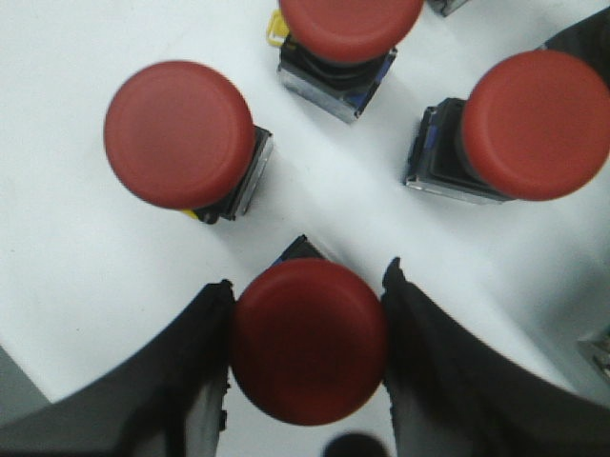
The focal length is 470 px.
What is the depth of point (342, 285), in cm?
10.9
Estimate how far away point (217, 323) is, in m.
0.10
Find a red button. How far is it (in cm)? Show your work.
Position in the image: (178, 129)
Edges: (126, 82), (232, 188)
Size in pixels = sqrt((232 - 126)^2 + (188 - 82)^2) = 150 px
True size: about 3.8 cm
Depth = focal length * true size / size in pixels = 470 * 3.8 / 150 = 11.9 cm
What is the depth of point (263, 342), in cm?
10.7
